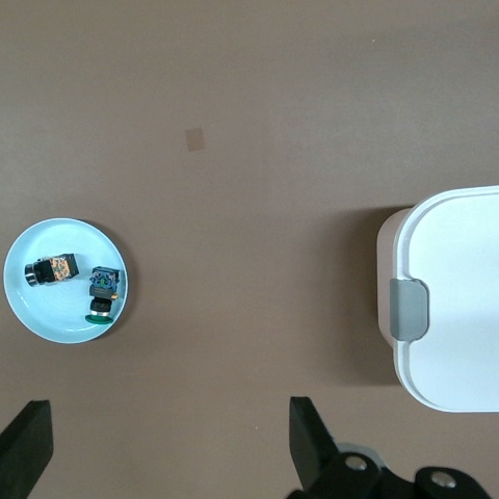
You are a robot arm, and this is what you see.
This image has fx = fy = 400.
whats the distance gripper tips -> the white lidded box at (467, 301)
(Unit: metres) Return JSON.
=> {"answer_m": 0.373}
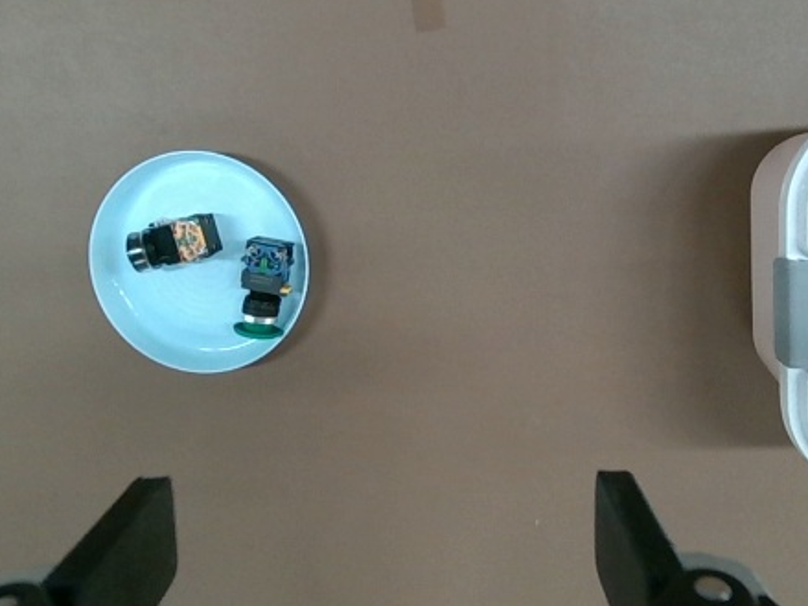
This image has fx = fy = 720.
whats the distance gripper tips -> the blue-topped switch
(Unit: metres) Return JSON.
=> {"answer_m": 0.419}
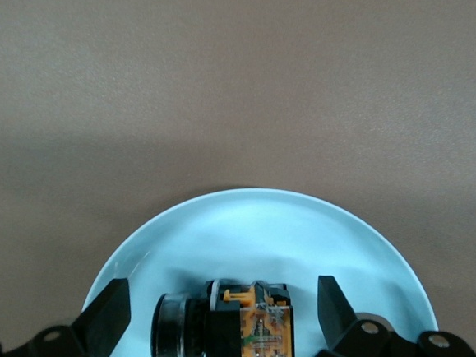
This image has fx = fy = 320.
whats the distance gripper tips -> the orange switch at (241, 324)
(Unit: metres) Return JSON.
=> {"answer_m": 0.022}
